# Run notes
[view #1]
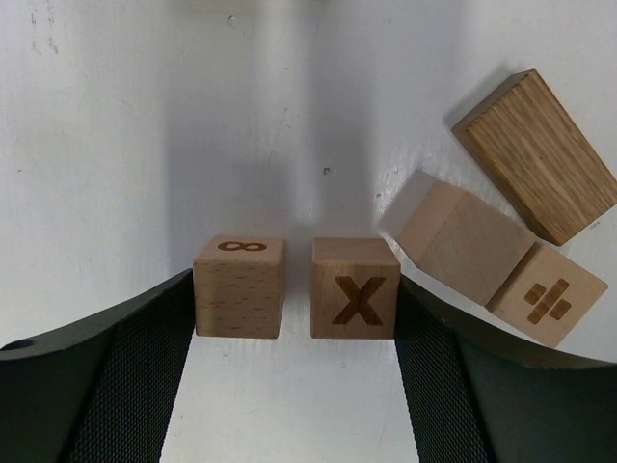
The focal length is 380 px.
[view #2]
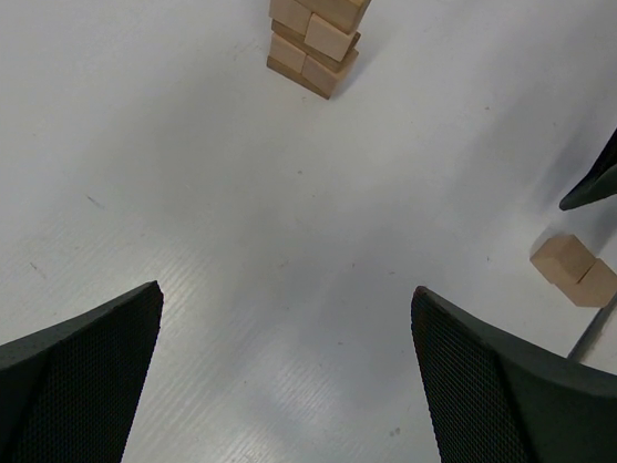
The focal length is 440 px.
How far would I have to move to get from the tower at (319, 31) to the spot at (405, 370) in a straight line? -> 26.4 cm
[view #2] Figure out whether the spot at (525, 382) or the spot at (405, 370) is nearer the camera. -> the spot at (525, 382)
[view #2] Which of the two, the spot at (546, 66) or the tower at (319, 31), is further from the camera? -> the spot at (546, 66)
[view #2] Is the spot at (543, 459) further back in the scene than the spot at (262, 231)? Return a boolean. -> false
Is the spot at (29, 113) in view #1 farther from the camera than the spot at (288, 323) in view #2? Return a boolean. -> false
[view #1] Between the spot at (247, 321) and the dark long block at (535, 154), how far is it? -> 11.7 cm
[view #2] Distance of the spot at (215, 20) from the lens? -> 36.4 cm
